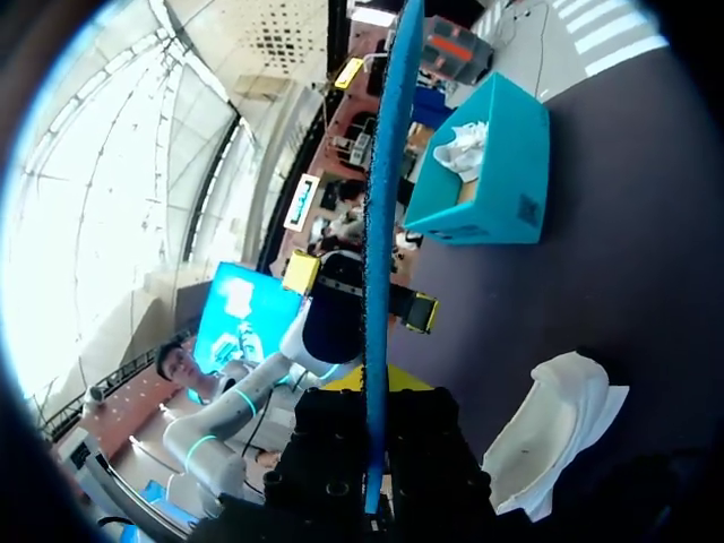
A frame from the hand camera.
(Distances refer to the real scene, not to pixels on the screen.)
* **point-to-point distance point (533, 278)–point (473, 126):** 35.5 cm
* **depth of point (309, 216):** 656.5 cm
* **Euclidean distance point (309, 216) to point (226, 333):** 577.3 cm
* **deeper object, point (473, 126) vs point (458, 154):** Point (458, 154)
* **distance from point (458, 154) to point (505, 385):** 49.0 cm
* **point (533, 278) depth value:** 31.4 cm
